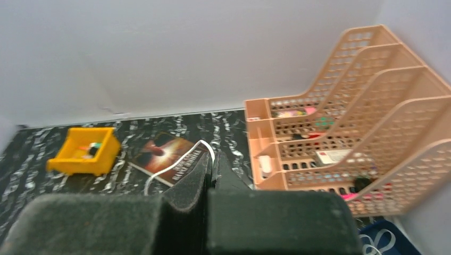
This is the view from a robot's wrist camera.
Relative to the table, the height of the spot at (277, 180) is 0.059 m.
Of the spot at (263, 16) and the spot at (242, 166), the spot at (242, 166) is lower.
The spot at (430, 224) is 0.056 m above the table.
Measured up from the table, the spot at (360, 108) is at 0.183 m.
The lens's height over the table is 0.546 m.
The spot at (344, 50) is 0.224 m above the table.
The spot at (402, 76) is 0.258 m above the table.
